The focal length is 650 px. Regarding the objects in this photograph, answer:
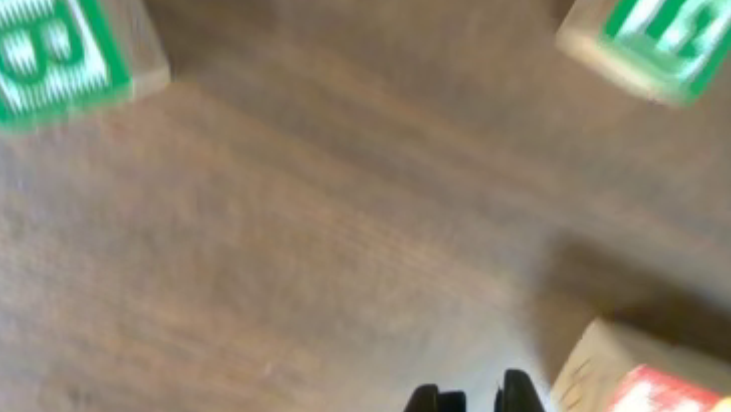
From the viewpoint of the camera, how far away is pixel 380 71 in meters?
0.175

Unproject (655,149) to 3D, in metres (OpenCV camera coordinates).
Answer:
(0.085, -0.016, 0.181)

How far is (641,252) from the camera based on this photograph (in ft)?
0.620

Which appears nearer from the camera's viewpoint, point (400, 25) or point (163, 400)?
point (400, 25)

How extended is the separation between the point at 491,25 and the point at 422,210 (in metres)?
0.054

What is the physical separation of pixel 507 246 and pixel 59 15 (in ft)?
0.409

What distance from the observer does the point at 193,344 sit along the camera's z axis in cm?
19.5

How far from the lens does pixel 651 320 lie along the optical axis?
19.5cm

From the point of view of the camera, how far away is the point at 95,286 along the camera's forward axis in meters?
0.190

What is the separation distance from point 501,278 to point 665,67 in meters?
0.077

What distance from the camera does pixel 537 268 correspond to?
19.0 cm

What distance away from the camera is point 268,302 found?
0.630ft

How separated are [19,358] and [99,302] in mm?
28

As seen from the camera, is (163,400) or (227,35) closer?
(227,35)

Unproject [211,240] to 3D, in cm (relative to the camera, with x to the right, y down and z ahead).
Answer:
(-4.1, 0.9, 18.7)

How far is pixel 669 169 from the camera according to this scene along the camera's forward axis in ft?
0.598

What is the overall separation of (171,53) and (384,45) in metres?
0.054

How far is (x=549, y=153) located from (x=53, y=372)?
0.153m

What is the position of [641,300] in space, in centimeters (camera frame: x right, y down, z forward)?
(8.6, 2.9, 19.3)

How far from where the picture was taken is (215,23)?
6.75 inches
